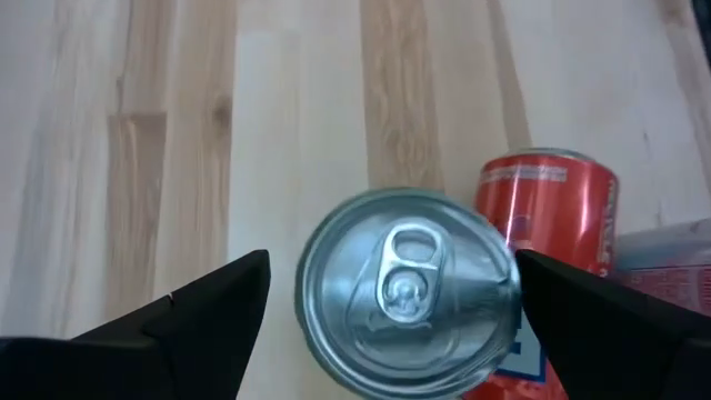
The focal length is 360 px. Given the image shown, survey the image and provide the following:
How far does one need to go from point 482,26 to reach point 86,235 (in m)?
0.280

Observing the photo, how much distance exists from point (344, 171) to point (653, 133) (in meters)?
0.199

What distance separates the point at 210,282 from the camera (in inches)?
3.19

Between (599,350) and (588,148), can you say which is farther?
(588,148)

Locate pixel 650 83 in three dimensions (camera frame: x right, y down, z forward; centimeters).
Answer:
(19.2, -7.8, 23.4)

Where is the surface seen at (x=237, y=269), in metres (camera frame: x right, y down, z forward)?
(-0.030, 0.017, 0.090)

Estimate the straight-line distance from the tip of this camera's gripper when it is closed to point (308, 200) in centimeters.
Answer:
11.4

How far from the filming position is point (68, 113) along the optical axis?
222 millimetres

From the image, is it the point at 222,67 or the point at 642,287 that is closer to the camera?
the point at 642,287

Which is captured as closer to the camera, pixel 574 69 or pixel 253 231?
pixel 253 231

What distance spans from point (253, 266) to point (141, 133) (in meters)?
0.176

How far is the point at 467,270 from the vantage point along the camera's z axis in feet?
0.310

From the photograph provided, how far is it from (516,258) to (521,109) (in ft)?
0.513

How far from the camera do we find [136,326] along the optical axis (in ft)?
0.202

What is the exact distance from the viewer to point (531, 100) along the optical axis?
230mm

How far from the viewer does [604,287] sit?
78 mm

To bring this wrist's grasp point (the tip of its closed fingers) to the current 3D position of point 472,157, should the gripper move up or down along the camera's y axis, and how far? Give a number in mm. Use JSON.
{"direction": "up", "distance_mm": 47}

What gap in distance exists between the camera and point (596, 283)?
80 millimetres

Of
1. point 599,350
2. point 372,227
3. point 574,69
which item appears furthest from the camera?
point 574,69

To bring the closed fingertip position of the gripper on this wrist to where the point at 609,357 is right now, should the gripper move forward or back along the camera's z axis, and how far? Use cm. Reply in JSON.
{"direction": "back", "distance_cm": 3.9}

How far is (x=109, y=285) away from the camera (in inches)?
7.96

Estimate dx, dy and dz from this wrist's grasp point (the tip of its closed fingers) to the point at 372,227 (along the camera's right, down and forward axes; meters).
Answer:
(-0.006, -0.012, -0.013)

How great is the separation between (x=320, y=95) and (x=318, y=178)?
54 mm

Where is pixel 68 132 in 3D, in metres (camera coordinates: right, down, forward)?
(-0.179, -0.043, 0.219)

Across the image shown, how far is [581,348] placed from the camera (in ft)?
0.257

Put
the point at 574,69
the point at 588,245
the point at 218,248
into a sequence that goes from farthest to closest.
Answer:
the point at 574,69 → the point at 218,248 → the point at 588,245
